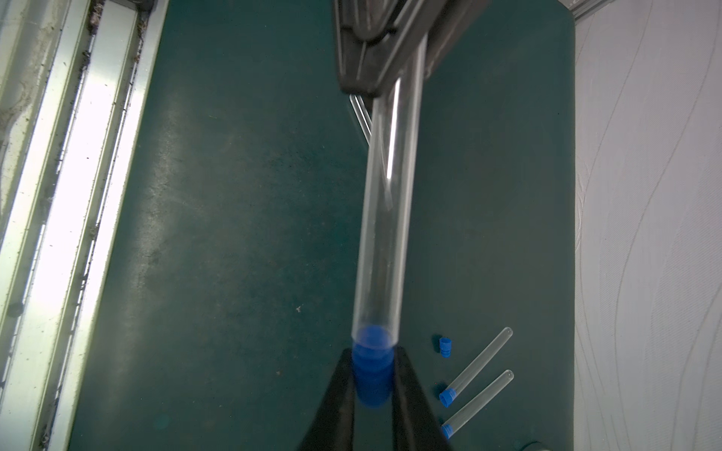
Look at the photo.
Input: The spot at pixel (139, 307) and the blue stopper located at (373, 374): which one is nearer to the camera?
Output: blue stopper located at (373, 374)
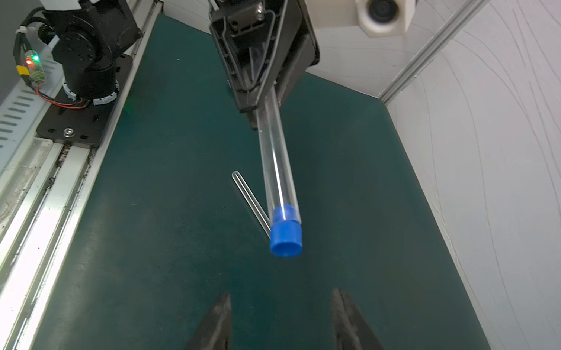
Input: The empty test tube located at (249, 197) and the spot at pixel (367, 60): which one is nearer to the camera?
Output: empty test tube located at (249, 197)
